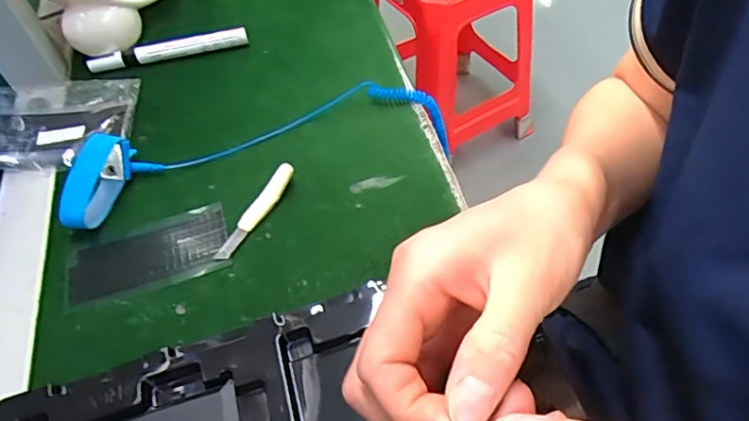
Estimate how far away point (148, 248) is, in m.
0.38
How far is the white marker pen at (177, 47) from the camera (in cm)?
50.1
